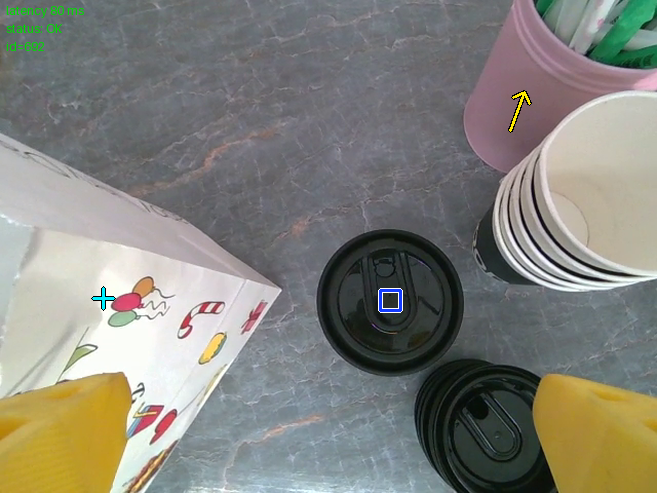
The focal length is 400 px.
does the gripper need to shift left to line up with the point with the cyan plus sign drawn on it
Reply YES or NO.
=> YES
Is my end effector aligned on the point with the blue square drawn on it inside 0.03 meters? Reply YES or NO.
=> NO
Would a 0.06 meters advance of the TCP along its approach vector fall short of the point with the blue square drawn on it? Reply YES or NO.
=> YES
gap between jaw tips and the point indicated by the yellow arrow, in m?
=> 0.250 meters
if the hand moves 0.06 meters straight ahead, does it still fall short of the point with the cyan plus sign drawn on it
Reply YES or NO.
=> NO
